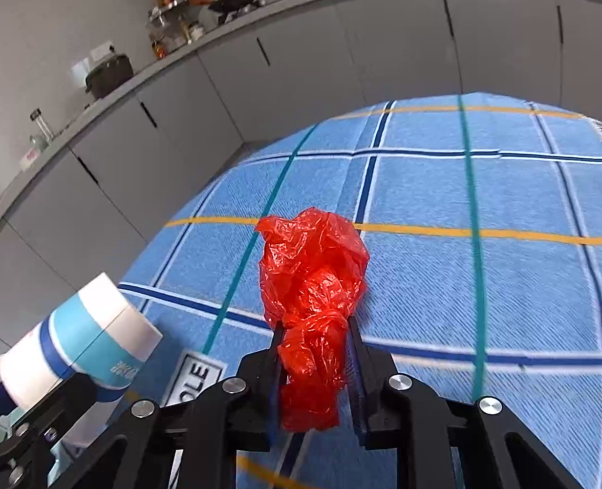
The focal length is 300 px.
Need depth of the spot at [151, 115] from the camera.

Approximately 120.5 cm.

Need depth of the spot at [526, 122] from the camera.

Approximately 20.3 cm.

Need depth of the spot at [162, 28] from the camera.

Approximately 153.5 cm.

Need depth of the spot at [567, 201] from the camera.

Approximately 14.4 cm.

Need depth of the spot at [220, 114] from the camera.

Approximately 155.4 cm.

